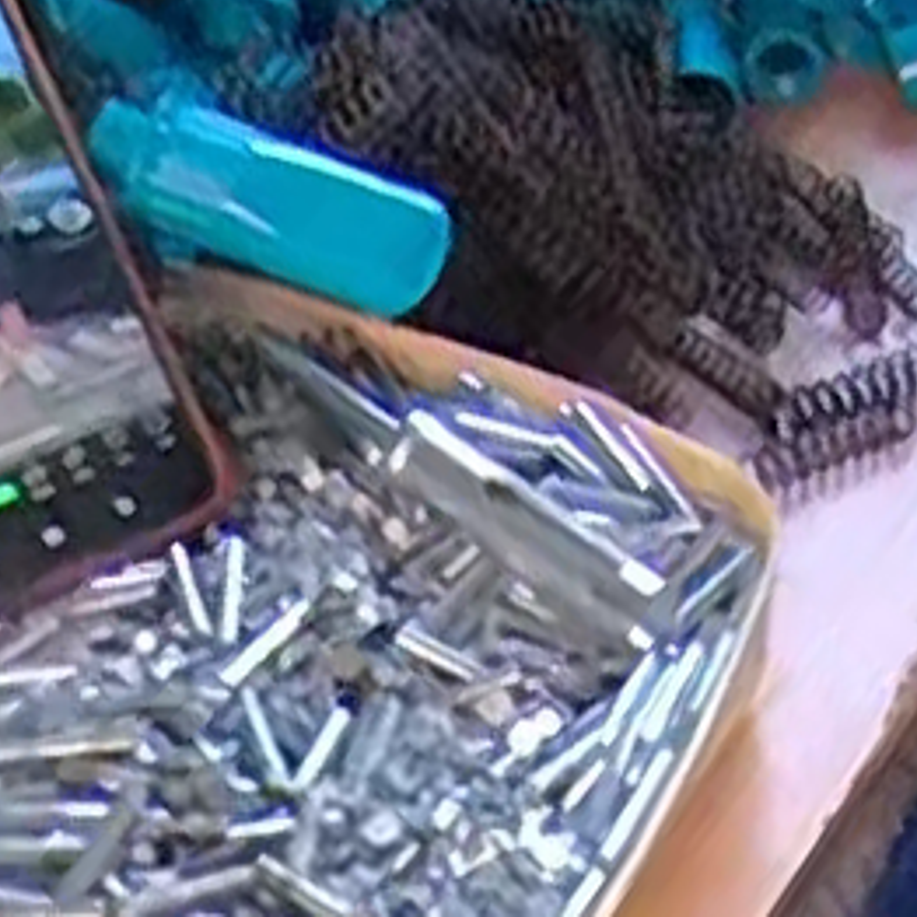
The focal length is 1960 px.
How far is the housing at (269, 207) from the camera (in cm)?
46.6
